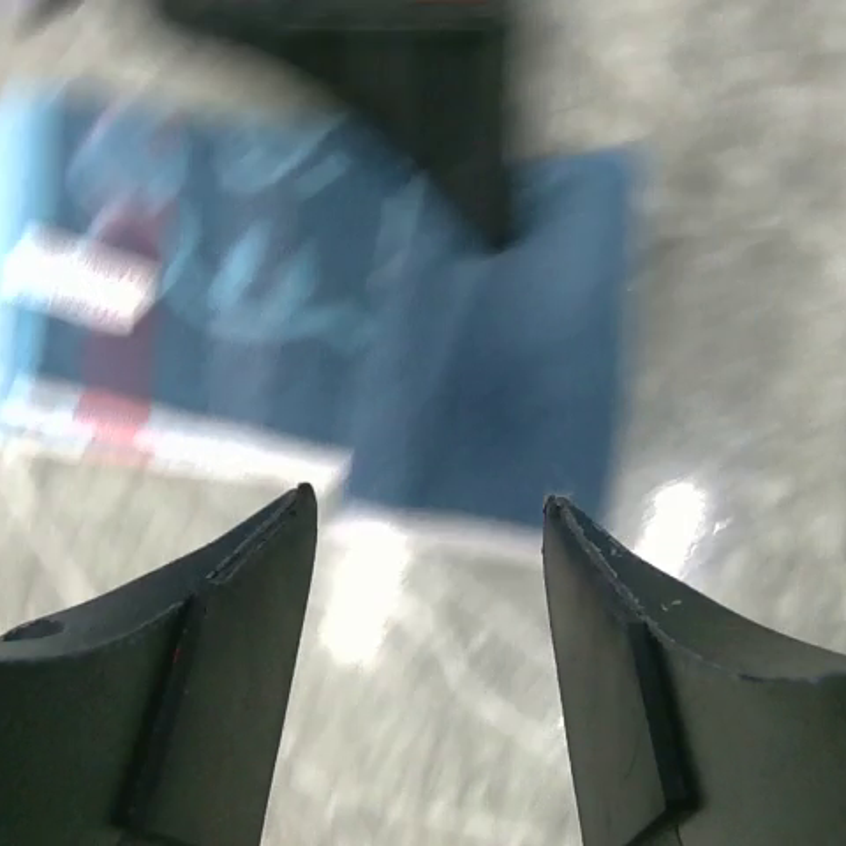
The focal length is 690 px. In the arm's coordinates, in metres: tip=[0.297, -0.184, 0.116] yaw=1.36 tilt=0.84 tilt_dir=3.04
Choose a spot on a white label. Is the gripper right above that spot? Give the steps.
White label: pixel (89, 282)
Where the gripper would land: (475, 462)
Gap right in the image ≈ -0.152 m
Gap up in the image ≈ 0.067 m
Image right, in the arm's axes = (cos(yaw), sin(yaw)) = (cos(1.36), sin(1.36)) = (0.209, 0.978)
Image up, in the arm's axes = (-sin(yaw), cos(yaw)) = (-0.978, 0.209)
Move = gap right * image right + gap up * image up = -0.152 * (0.209, 0.978) + 0.067 * (-0.978, 0.209) = (-0.097, -0.135) m
Goal = tip + move = (0.297, -0.184) + (-0.097, -0.135) = (0.200, -0.319) m
Length of the move = sqrt((-0.097)^2 + (-0.135)^2) = 0.166 m
Lined up (within 0.02 m)? 0.166 >= 0.02, so no
